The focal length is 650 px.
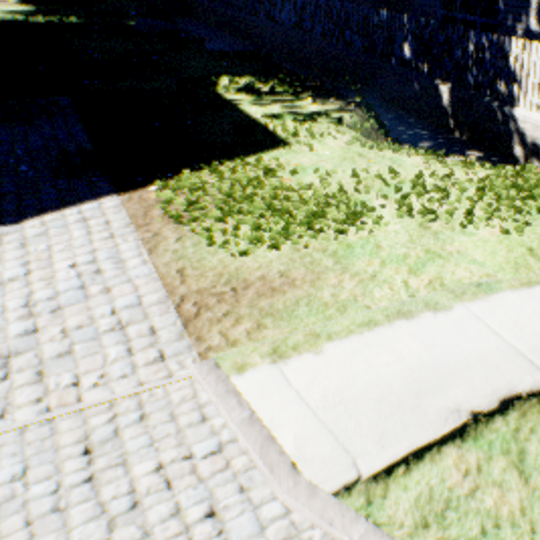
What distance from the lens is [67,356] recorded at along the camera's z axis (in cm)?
553

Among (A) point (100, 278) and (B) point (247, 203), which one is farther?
(B) point (247, 203)

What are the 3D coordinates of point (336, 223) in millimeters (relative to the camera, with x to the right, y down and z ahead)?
(802, -549, 7385)

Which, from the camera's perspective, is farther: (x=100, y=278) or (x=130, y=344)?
(x=100, y=278)

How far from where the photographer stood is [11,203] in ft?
28.1

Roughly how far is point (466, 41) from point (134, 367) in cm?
1050

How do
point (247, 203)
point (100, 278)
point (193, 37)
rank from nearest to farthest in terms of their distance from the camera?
point (100, 278)
point (247, 203)
point (193, 37)

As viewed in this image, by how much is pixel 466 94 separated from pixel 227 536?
37.5 feet

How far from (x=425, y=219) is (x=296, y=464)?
3964 millimetres

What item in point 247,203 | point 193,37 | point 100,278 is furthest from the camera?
point 193,37

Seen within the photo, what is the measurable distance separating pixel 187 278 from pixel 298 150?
4112 mm

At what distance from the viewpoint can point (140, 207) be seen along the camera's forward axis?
27.1 ft

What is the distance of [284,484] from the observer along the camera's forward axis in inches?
156

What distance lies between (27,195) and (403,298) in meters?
5.22

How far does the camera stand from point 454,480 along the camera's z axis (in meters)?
3.80

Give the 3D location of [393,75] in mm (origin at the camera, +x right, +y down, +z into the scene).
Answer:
(3128, -4901, 15655)

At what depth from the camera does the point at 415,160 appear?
957cm

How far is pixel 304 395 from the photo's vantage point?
183 inches

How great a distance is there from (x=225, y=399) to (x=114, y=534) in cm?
113

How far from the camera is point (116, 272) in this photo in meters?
6.75

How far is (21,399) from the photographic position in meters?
5.11

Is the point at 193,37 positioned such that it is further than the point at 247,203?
Yes

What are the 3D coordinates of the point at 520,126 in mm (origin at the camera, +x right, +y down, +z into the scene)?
(4794, -2753, 11523)
